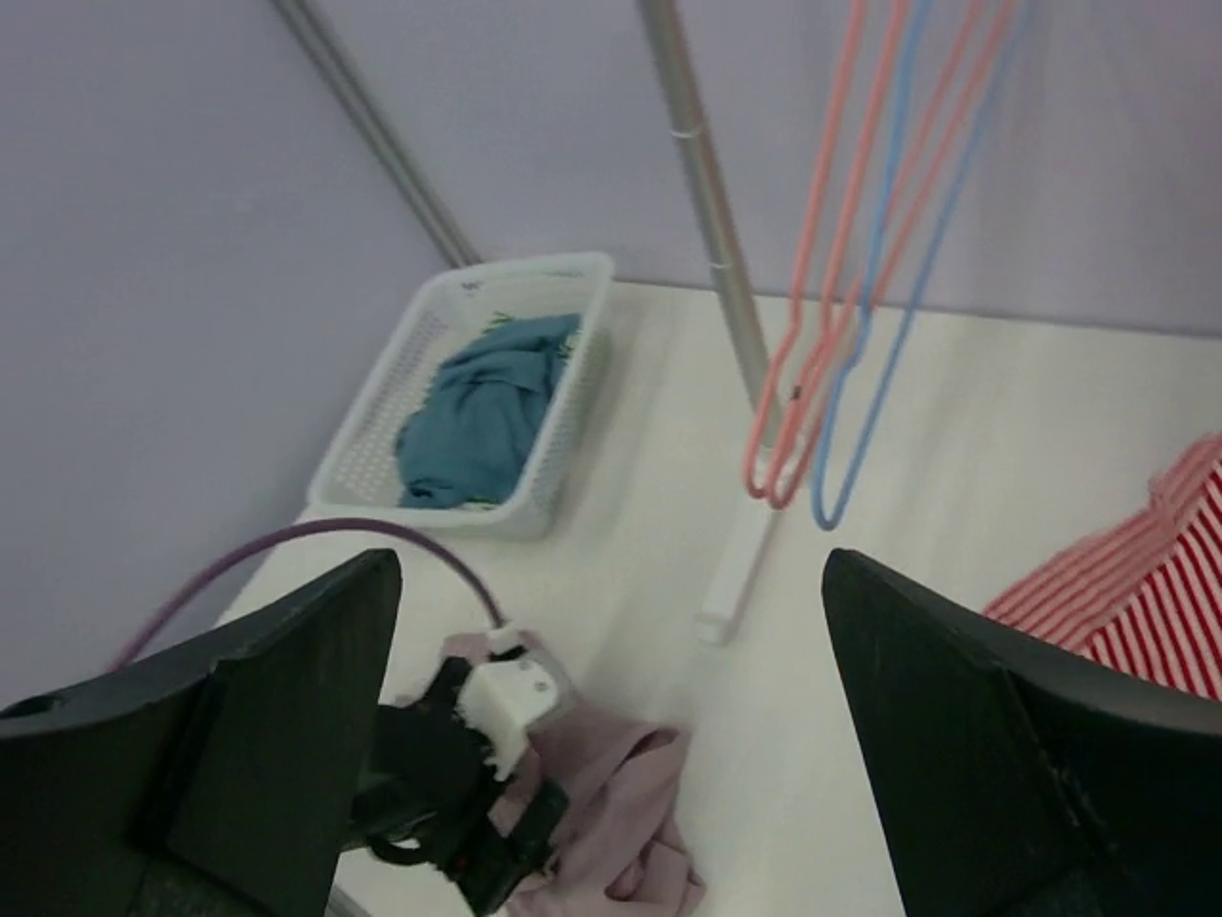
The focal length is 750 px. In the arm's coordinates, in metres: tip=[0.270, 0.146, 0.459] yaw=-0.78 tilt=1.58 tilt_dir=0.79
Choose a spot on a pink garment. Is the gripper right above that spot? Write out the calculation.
Pink garment: at (621, 864)
Going straight down, the gripper lands: below the image
Gap right in the image ~ -0.153 m
Gap up in the image ~ 0.042 m
Image right, in the arm's axes = (cos(yaw), sin(yaw)) = (cos(-0.78), sin(-0.78)) = (0.711, -0.703)
Image up, in the arm's axes = (-sin(yaw), cos(yaw)) = (0.703, 0.711)
Move = gap right * image right + gap up * image up = -0.153 * (0.711, -0.703) + 0.042 * (0.703, 0.711) = (-0.079, 0.137) m
Goal = tip + move = (0.270, 0.146) + (-0.079, 0.137) = (0.191, 0.283) m
Length of the move = sqrt((-0.079)**2 + 0.137**2) = 0.158 m
Lined up (within 0.02 m)? 0.158 >= 0.02, so no
